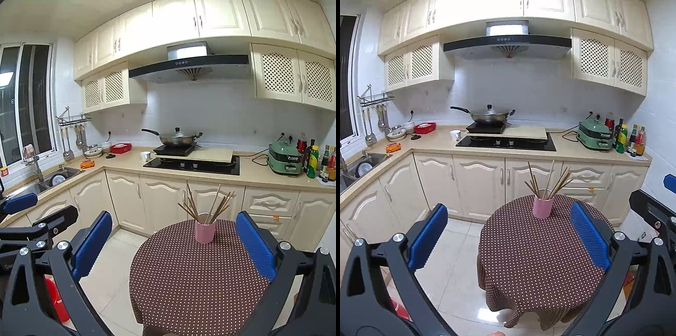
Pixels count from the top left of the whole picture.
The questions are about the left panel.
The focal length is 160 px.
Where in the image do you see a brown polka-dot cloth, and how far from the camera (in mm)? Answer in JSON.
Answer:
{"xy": [194, 282], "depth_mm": 422}

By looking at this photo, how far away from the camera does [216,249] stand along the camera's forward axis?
548 mm

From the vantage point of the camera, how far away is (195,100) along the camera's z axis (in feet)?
4.631

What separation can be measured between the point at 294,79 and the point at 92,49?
187.6 cm

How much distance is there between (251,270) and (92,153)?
1767 millimetres

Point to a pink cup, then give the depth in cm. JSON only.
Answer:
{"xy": [205, 231], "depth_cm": 56.7}

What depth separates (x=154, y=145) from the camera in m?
1.776

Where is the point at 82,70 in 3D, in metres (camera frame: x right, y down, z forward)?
(-0.961, -1.083, 1.337)

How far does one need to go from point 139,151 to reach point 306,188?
5.318ft

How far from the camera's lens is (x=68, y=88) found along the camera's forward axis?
1.404 meters

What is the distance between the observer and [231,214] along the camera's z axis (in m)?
1.033

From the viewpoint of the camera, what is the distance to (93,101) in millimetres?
1558

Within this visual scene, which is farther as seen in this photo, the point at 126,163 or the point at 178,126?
the point at 178,126

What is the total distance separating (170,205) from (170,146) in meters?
0.479

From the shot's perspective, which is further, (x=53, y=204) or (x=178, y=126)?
(x=178, y=126)

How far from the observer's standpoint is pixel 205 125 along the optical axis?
145.9cm

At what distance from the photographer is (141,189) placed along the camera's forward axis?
4.265ft

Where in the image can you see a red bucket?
[55, 300]

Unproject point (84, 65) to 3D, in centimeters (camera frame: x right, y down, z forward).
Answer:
(-92.5, -112.3, 130.4)

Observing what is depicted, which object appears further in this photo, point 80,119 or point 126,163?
point 80,119
